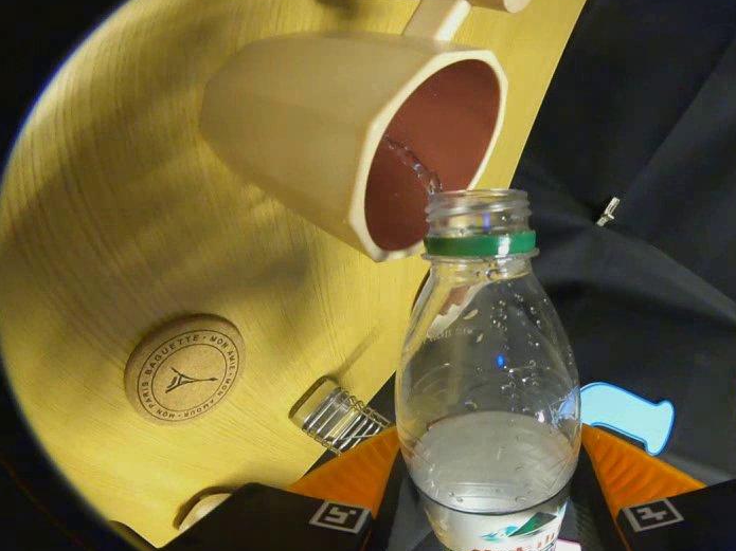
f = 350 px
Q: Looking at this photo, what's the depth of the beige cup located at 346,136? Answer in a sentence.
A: Seen from the camera, the beige cup located at 346,136 lies at a depth of 0.072 m.
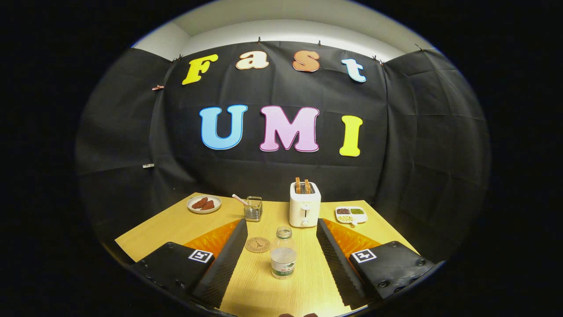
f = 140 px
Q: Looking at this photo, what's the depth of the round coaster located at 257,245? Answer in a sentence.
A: Seen from the camera, the round coaster located at 257,245 lies at a depth of 0.411 m.
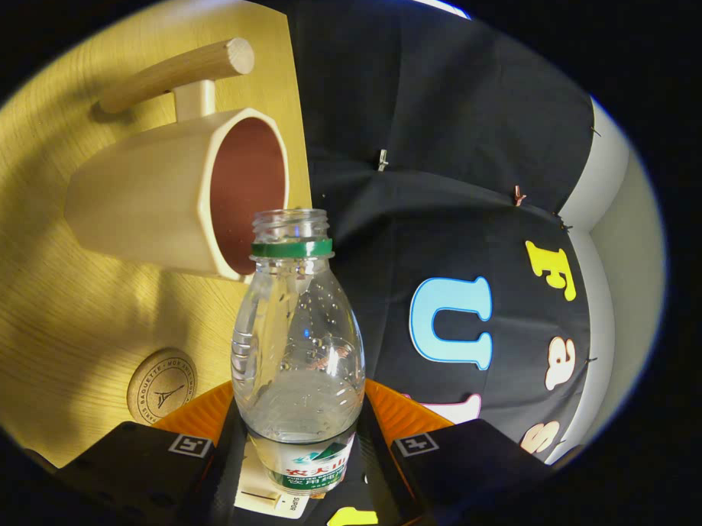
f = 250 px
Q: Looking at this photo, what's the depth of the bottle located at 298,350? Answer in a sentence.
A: Seen from the camera, the bottle located at 298,350 lies at a depth of 0.085 m.
